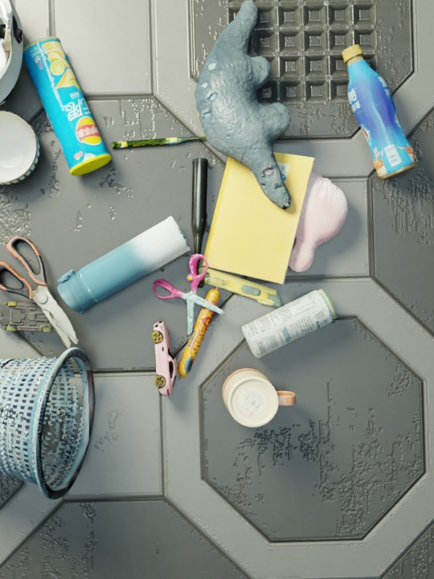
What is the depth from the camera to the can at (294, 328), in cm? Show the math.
Edge pixels: (247, 344), (331, 301)
Physical size parallel to the image plane ≈ 15.3 cm
Size in pixels = √((331 - 247)² + (344 - 301)²) = 94 px
Focal length ≈ 740 px
Depth = focal length × physical size / size in pixels = 740 × 15.3 / 94 = 120.4 cm
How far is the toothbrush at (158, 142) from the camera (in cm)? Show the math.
Edge pixels: (111, 146), (205, 138)
Physical size parallel to the image plane ≈ 15.5 cm
Size in pixels = √((205 - 111)² + (146 - 138)²) = 94 px
Depth = focal length × physical size / size in pixels = 740 × 15.5 / 94 = 122.0 cm
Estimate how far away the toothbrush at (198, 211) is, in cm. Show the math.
Edge pixels: (200, 157), (198, 253)
Physical size parallel to the image plane ≈ 15.7 cm
Size in pixels = √((200 - 198)² + (253 - 157)²) = 96 px
Depth = focal length × physical size / size in pixels = 740 × 15.7 / 96 = 121.0 cm
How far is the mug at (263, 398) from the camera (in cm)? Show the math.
Edge pixels: (224, 381), (276, 414)
Physical size parallel to the image plane ≈ 9.8 cm
Size in pixels = √((276 - 224)² + (414 - 381)²) = 62 px
Depth = focal length × physical size / size in pixels = 740 × 9.8 / 62 = 117.0 cm
